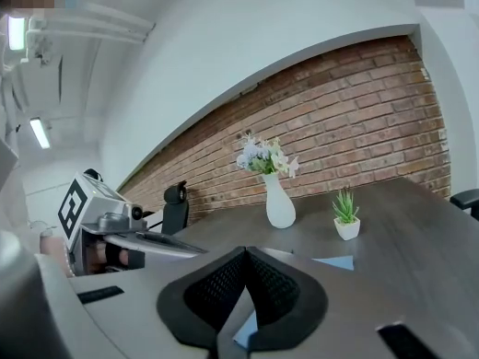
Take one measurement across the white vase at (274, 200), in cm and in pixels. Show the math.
Actual span ≈ 8.6 cm
Edges: (266, 202), (289, 199)
Span in pixels = sqrt((289 - 266)^2 + (202 - 199)^2) = 23 px
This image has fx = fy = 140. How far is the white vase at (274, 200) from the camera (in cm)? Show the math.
Distance = focal length * actual span / span in pixels = 140 * 8.6 / 23 = 52.3 cm
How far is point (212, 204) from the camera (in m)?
1.11
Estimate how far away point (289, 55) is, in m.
0.51
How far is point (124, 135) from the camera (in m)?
1.54
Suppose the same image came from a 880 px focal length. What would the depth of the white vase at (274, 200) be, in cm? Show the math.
Distance = focal length * actual span / span in pixels = 880 * 8.6 / 23 = 329.0 cm
